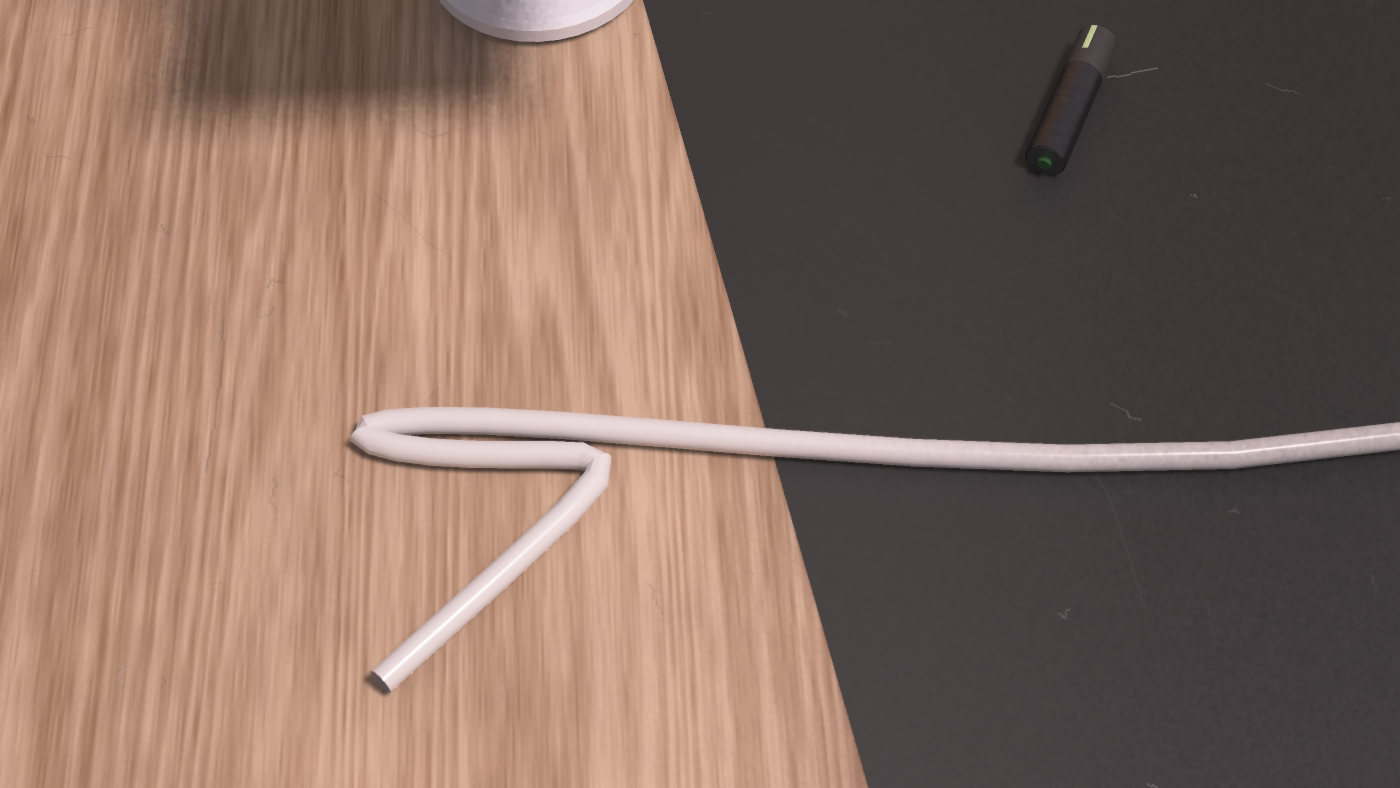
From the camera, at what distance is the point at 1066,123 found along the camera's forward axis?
0.504m

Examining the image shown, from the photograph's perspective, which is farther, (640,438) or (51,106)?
(51,106)

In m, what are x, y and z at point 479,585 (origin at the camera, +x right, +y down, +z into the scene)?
(-0.048, 0.041, 0.440)

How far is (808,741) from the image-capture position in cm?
42.7

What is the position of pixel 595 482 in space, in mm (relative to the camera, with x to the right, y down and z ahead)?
(-23, 20, 454)

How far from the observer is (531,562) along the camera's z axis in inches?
17.58

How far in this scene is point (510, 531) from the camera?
455mm

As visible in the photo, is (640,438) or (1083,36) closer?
(640,438)

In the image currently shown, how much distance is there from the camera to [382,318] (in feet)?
1.600

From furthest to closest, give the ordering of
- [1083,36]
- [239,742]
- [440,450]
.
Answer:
[1083,36]
[440,450]
[239,742]

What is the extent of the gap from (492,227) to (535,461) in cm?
7.2

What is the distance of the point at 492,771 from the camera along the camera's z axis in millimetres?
424

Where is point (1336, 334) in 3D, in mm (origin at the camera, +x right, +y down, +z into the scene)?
(150, -14, 481)

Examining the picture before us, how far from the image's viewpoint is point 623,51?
21.01 inches

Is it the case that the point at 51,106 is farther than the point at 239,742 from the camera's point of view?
Yes

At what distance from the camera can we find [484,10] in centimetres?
53.1

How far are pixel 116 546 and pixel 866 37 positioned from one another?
23.0cm

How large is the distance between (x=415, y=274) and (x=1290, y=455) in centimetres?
21.0

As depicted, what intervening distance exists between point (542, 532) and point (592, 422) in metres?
0.030

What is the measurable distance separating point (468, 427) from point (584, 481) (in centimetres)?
3.1

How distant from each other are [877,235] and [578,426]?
0.092 metres

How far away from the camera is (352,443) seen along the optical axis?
18.44 inches

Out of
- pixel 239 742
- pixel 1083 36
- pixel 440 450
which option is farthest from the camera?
pixel 1083 36
